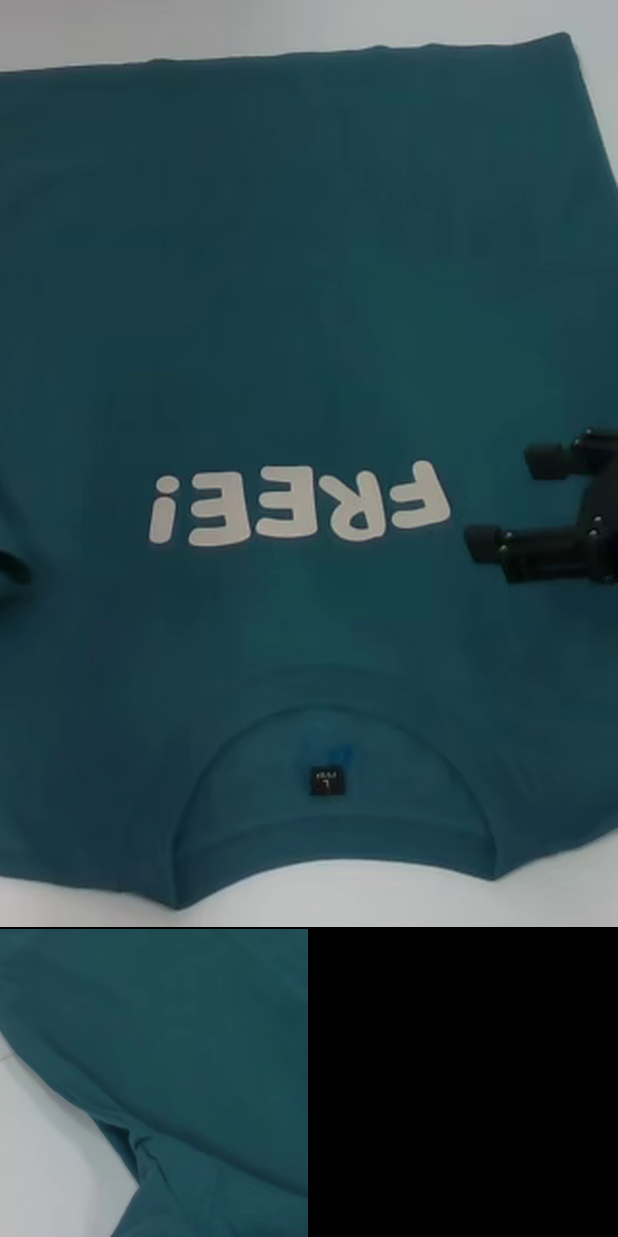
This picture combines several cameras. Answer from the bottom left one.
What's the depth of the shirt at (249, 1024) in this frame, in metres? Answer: 0.333 m
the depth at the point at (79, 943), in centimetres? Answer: 42.1 cm
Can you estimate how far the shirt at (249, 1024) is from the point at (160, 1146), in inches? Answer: 3.9 in
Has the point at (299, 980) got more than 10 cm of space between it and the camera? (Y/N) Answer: Y
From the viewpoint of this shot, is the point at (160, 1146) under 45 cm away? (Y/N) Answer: Y
